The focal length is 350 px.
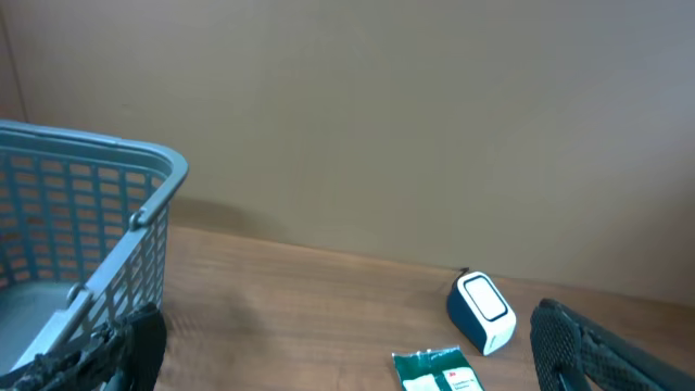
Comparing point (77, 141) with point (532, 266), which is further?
point (532, 266)

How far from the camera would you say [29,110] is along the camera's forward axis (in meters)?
0.641

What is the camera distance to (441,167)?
696 millimetres

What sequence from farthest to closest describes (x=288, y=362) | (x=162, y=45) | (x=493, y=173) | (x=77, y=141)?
(x=493, y=173)
(x=162, y=45)
(x=288, y=362)
(x=77, y=141)

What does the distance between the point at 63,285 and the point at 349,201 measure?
509 millimetres

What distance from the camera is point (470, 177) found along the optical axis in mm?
707

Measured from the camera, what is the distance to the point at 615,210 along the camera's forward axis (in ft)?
2.442

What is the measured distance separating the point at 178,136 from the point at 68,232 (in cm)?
24.3

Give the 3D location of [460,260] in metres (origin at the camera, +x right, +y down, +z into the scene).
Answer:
(0.261, 0.148, 0.820)

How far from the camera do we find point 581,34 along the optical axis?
1.857ft

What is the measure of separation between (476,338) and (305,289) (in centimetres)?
32.7

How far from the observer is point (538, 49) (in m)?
0.579

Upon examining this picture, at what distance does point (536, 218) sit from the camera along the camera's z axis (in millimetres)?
757

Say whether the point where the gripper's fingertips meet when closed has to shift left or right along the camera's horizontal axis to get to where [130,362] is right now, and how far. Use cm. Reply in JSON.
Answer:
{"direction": "left", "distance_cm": 4.7}

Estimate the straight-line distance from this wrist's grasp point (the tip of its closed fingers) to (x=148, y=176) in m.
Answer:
0.471

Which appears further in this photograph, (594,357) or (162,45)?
(162,45)

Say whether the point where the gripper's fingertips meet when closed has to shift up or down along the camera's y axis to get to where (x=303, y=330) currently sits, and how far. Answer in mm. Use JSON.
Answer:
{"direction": "down", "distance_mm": 197}

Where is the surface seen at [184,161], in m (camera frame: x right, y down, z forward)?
(-0.213, -0.045, 0.454)

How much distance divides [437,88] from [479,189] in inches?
9.17

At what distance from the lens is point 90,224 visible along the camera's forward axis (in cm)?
52.3

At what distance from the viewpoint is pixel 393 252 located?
0.809 metres

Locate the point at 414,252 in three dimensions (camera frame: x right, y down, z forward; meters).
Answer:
(0.150, 0.129, 0.809)

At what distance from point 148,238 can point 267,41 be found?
1.223 ft

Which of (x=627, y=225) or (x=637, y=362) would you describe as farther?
(x=627, y=225)

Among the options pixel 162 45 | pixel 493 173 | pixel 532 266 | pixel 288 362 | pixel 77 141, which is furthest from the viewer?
pixel 532 266

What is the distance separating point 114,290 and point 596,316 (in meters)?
0.917

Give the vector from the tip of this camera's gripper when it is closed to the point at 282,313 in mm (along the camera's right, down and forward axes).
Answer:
(-116, 174, 530)
